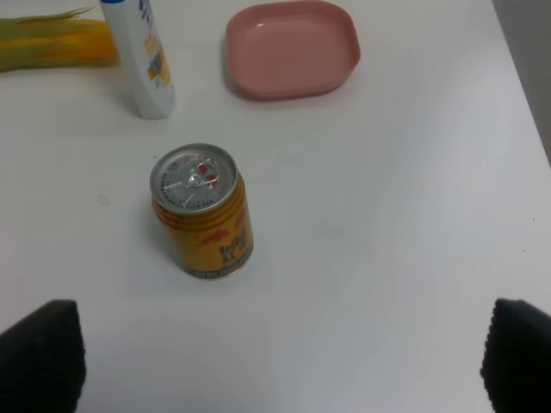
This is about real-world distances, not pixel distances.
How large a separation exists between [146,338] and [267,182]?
164 mm

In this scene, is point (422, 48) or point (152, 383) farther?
point (422, 48)

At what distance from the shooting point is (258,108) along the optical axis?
505 mm

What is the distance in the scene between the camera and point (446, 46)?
544 millimetres

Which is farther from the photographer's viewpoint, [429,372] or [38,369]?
[429,372]

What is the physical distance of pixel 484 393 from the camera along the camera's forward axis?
0.341 m

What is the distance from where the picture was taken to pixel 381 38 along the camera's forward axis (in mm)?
557

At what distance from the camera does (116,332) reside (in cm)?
37.9

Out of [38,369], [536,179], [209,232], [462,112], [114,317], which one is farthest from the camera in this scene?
[462,112]

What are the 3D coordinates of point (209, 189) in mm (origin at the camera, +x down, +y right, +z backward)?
(-13, -43, -344)

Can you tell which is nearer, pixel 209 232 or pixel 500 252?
pixel 209 232

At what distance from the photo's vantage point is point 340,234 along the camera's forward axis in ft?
1.370

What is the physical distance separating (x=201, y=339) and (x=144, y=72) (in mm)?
233

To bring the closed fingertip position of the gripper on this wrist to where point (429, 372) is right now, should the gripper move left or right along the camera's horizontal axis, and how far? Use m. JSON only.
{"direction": "right", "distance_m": 0.100}

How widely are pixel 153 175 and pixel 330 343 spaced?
0.169 m

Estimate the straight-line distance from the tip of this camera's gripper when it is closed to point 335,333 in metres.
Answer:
0.259

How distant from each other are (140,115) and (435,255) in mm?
303

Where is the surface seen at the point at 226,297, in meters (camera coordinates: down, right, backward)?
(0.066, -0.035, -0.390)

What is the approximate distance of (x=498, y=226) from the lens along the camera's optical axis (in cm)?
41.4

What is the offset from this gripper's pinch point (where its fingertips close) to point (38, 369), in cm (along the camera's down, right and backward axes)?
(0.0, -4.9, 2.1)

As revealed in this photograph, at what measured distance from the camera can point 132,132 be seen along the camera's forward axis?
495 millimetres

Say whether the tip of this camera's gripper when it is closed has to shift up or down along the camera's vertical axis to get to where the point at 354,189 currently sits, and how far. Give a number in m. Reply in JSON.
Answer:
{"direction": "up", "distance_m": 0.048}

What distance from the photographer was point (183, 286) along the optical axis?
1.305ft

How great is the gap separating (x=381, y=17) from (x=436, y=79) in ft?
0.368

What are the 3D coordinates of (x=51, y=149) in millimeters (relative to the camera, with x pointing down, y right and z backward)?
(-56, -207, -488)

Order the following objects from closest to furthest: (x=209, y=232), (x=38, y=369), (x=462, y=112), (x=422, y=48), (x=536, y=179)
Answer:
(x=38, y=369) < (x=209, y=232) < (x=536, y=179) < (x=462, y=112) < (x=422, y=48)

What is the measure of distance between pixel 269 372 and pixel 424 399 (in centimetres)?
10.3
